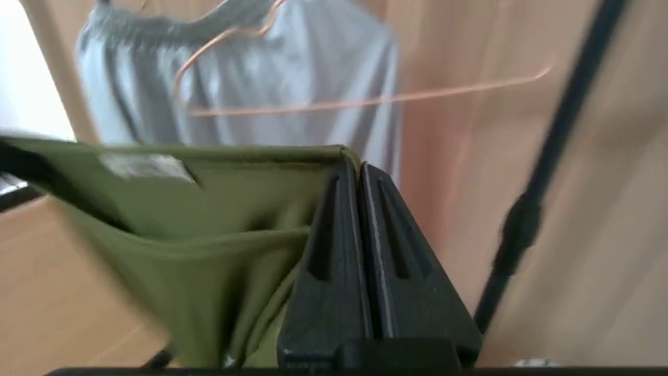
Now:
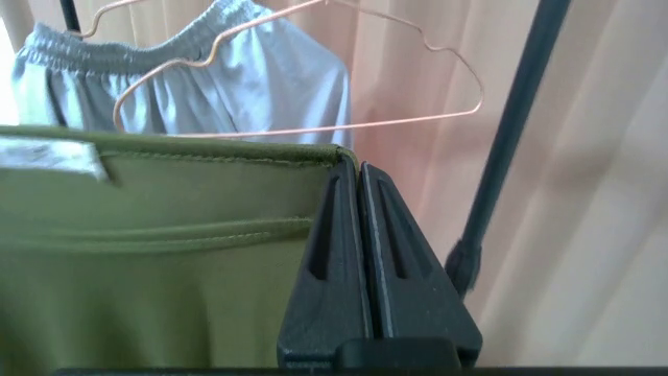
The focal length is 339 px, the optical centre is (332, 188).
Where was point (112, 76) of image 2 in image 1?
[160, 49]
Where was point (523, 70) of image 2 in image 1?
[601, 11]
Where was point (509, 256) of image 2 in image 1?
[551, 222]
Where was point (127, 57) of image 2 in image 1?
[173, 30]
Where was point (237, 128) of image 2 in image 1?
[278, 102]
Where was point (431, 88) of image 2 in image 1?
[470, 52]
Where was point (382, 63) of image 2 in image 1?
[418, 29]
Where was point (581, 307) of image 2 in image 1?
[627, 271]
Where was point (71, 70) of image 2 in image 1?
[125, 44]
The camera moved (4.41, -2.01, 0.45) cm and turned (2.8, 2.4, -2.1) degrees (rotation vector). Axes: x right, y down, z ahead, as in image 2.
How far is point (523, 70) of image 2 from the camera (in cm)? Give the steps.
Same point in image 1: (601, 11)
Lens distortion: small
Without the rotation = (601, 11) rotated by (-2.8, -2.4, 2.1) degrees = (579, 46)
Parallax in x = 579 - 523 = 56 px
Pixels from centre = 579 - 332 = 247 px
Depth = (focal length × move right - pixels from centre × move ahead) / parallax = (339 × 4.41 - 247 × 0.45) / 56 = (1494.99 - 111.15) / 56 = 1383.84 / 56 = 24.7 cm
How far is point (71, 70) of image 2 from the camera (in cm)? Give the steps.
Same point in image 1: (125, 44)
Lens distortion: too large to triangulate
Depth ≈ 38.0 cm
